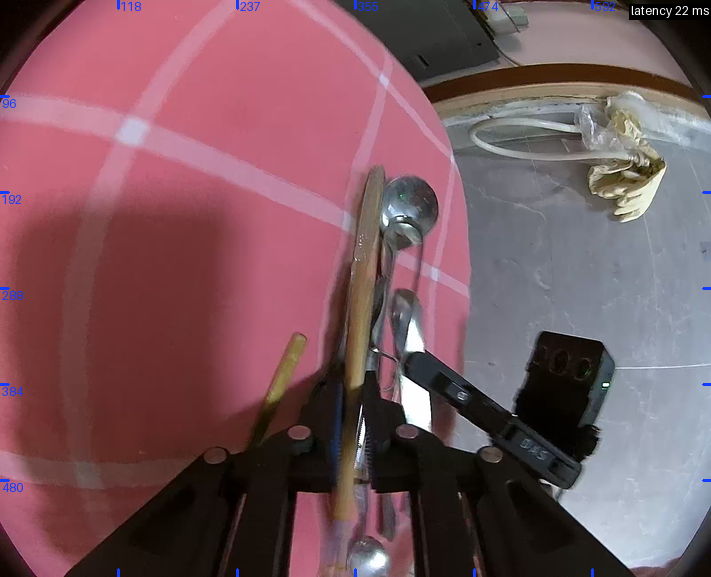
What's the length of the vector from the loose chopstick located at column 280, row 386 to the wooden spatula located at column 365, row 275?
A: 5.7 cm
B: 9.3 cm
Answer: A
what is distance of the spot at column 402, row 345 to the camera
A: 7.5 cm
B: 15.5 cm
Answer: B
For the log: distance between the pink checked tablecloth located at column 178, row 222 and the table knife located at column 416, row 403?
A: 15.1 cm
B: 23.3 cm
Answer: A
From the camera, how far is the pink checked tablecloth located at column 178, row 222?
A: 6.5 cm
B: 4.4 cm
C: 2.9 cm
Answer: A
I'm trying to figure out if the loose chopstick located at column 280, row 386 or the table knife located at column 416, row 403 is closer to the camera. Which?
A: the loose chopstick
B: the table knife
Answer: A
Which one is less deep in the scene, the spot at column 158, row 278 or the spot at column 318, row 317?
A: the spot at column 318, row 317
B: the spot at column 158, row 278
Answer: B
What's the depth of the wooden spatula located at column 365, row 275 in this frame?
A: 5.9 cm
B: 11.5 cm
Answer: B
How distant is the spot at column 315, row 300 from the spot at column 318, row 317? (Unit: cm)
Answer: 0.7 cm
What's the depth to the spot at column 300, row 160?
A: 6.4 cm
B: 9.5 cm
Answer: B
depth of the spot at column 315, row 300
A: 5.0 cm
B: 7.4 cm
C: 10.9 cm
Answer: C
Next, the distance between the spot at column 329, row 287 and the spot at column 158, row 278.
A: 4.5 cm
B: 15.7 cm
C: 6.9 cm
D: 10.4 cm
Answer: C
